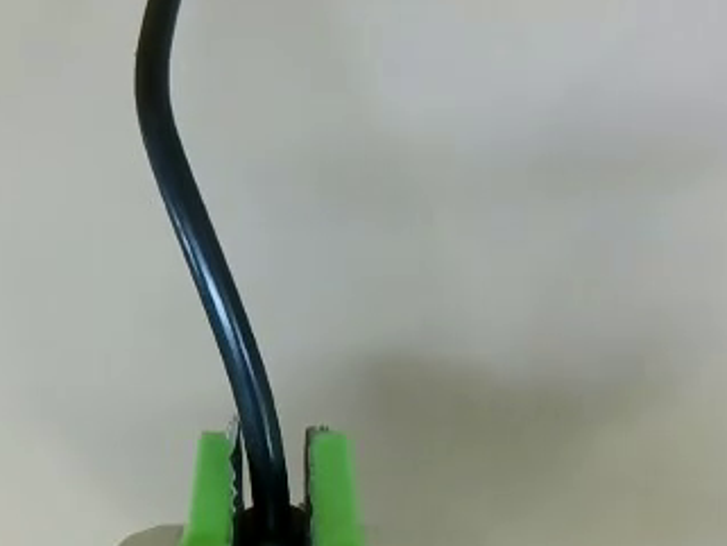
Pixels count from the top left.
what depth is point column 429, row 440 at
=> 8.9 inches.
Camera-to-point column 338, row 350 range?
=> 9.1 inches.
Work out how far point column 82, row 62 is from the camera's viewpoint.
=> 9.3 inches.
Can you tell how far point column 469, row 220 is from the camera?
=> 8.5 inches.
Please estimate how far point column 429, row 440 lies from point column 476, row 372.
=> 0.9 inches.
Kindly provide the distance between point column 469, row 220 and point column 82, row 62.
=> 5.0 inches.
